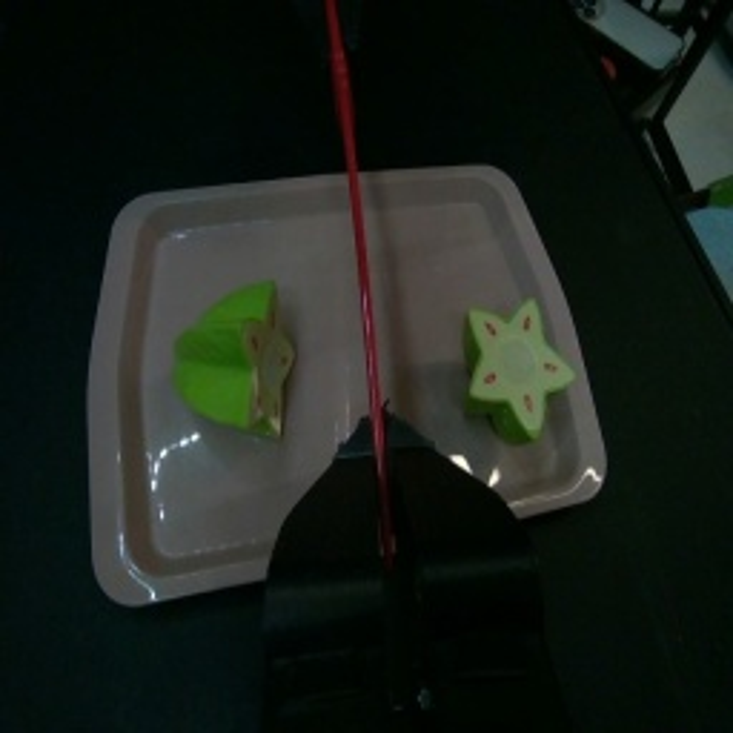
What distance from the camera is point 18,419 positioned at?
21.5 centimetres

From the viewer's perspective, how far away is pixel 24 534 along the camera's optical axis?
200 millimetres

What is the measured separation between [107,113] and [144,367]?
159 millimetres

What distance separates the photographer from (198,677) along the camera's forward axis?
0.187 metres

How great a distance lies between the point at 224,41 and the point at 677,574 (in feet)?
1.257

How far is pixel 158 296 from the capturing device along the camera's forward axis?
0.782 feet

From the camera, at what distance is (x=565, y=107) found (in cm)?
34.0

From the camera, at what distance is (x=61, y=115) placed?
288 millimetres

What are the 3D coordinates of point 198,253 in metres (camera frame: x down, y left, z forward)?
(-0.050, 0.097, 0.256)

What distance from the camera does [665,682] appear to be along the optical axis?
0.669ft

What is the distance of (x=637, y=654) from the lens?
207mm

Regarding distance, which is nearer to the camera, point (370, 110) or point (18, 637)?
point (18, 637)

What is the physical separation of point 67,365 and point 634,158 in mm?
383

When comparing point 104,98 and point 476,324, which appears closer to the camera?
point 476,324

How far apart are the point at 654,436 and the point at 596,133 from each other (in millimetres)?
183

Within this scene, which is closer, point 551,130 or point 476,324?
point 476,324

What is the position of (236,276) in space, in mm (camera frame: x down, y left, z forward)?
(-40, 75, 256)

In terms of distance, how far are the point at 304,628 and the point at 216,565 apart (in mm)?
131

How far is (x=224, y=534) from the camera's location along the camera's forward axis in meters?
0.201

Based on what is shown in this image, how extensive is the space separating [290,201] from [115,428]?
13.6 centimetres

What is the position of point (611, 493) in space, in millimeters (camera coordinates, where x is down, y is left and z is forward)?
(49, -128, 234)
